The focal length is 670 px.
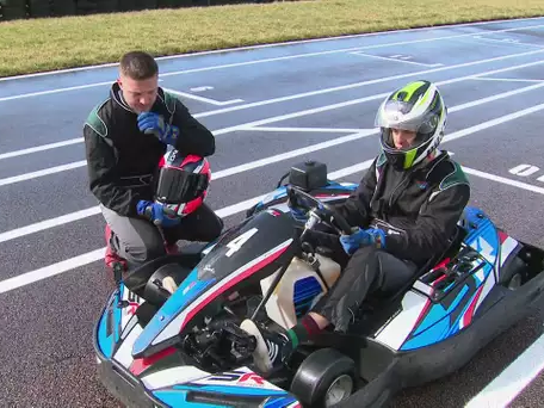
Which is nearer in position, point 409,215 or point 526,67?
point 409,215

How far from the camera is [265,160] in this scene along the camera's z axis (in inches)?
277

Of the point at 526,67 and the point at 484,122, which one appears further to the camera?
the point at 526,67

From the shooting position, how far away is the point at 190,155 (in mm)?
4161

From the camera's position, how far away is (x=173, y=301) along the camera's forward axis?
314cm

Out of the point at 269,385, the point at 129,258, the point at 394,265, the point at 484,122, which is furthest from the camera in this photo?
the point at 484,122

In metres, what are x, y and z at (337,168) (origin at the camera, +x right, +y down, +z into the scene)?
(0.66, -0.36, 6.83)

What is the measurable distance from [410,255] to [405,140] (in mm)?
638

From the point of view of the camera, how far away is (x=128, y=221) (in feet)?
13.5

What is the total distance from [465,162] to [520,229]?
72.3 inches

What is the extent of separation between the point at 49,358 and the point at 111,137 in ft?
4.40

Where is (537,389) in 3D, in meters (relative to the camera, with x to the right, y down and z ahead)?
(1.37, 0.96, 3.47)

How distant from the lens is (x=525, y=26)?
63.9ft

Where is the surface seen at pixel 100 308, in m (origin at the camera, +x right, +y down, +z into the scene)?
(-1.06, 0.64, 4.15)

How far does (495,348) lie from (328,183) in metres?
1.59

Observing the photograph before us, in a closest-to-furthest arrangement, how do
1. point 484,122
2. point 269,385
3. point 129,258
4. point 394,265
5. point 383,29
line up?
point 269,385
point 394,265
point 129,258
point 484,122
point 383,29

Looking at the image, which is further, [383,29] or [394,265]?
[383,29]

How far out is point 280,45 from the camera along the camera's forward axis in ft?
46.8

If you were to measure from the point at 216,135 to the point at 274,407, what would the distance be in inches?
215

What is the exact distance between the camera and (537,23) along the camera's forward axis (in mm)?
20455

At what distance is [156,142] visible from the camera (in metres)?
4.31

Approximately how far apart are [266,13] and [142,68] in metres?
16.0

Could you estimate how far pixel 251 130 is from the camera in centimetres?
813
